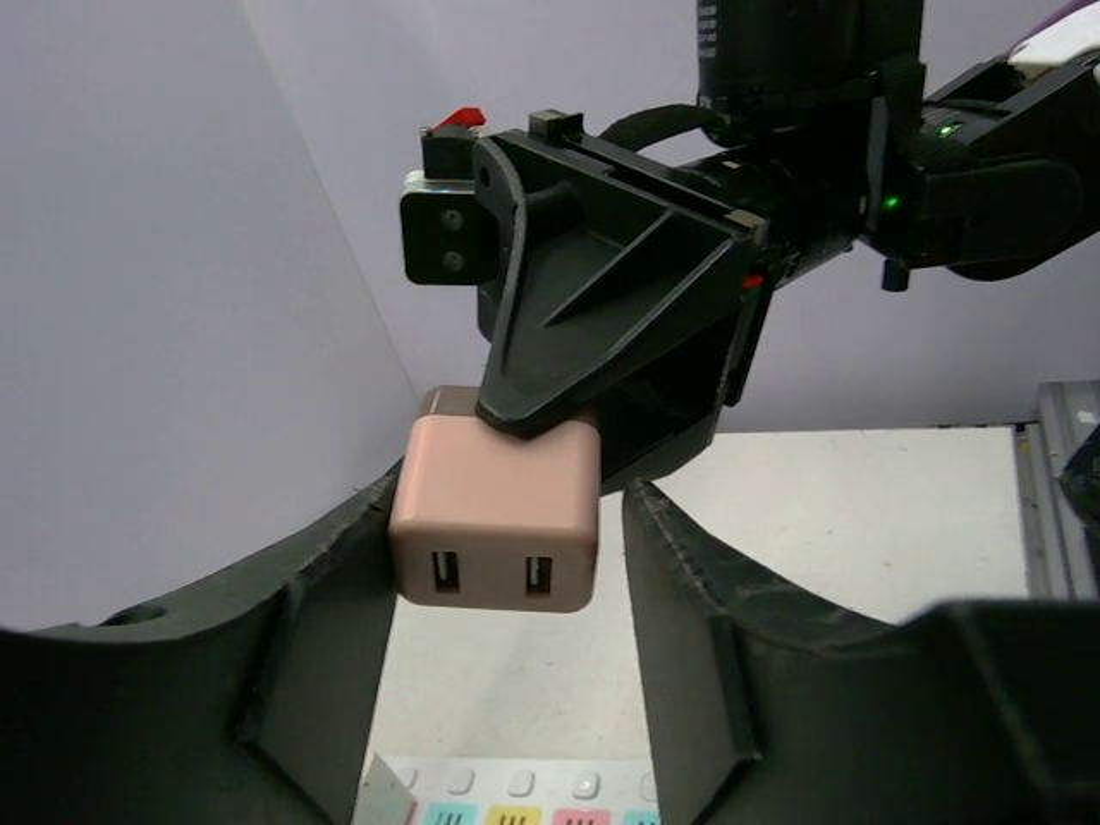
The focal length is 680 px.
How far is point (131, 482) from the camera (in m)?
0.657
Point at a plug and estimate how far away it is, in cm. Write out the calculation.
Pixel: (494, 523)
Edges: (396, 493), (597, 504)
Size in the image = √((597 − 396)² + (504 − 493)²) = 201 px
Real size ≈ 3.9 cm
Depth = focal length × real size / size in the image = 680 × 3.9 / 201 = 13.2 cm
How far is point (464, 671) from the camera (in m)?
0.549
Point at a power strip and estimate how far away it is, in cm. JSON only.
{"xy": [459, 791], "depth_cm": 42.0}
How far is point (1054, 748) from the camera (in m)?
0.032
